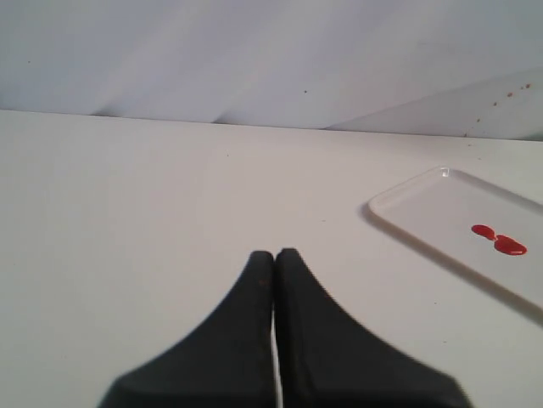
Q1. How far away from the viewer does the spot at pixel (174, 207) sit? (Unit: metres)
A1. Roughly 0.478 meters.

Q2. How far away from the viewer does the tray at pixel (423, 213) sit? (Unit: metres)
A2. Roughly 0.493 meters.

Q3. How far away from the viewer does the spot at pixel (220, 283) sit? (Unit: metres)
A3. Roughly 0.378 meters.

Q4. How far away from the viewer does the spot at pixel (81, 282) sit? (Unit: metres)
A4. Roughly 0.370 meters.

Q5. How far away from the viewer does the spot at pixel (242, 58) sit? (Unit: metres)
A5. Roughly 0.628 meters.

